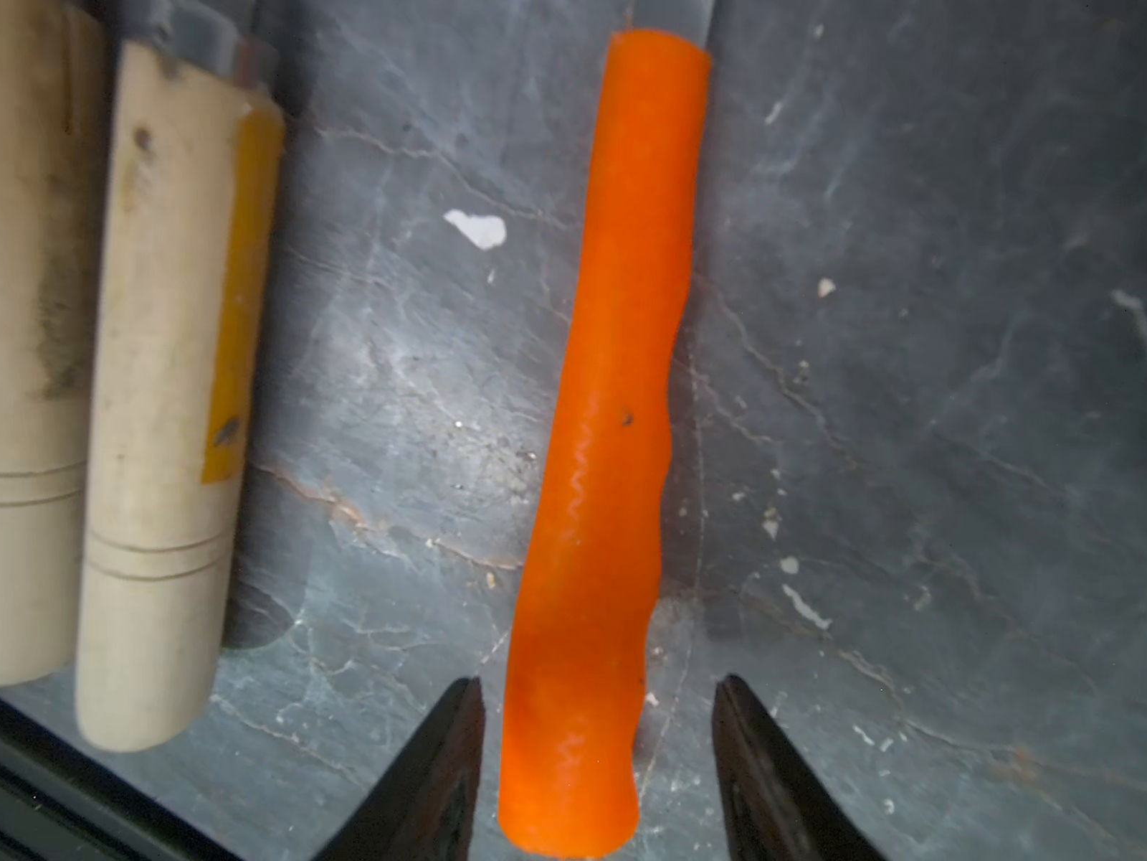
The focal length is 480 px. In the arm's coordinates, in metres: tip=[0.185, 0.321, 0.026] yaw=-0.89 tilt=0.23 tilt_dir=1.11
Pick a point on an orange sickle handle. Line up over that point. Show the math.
Orange sickle handle: at (546, 799)
Spot straight below the gripper: (601, 705)
Gap right in the image ≈ -0.009 m
Gap up in the image ≈ -0.014 m
Image right, in the arm's axes = (cos(yaw), sin(yaw)) = (cos(-0.89), sin(-0.89)) = (0.629, -0.777)
Image up, in the arm's axes = (-sin(yaw), cos(yaw)) = (0.777, 0.629)
Move = gap right * image right + gap up * image up = -0.009 * (0.629, -0.777) + (-0.014) * (0.777, 0.629) = (-0.017, -0.002) m
New position = tip + move = (0.185, 0.321) + (-0.017, -0.002) = (0.168, 0.319) m
Length of the move = sqrt((-0.017)^2 + (-0.002)^2) = 0.017 m
Lined up already (within 0.02 m)? 0.017 < 0.02, so yes
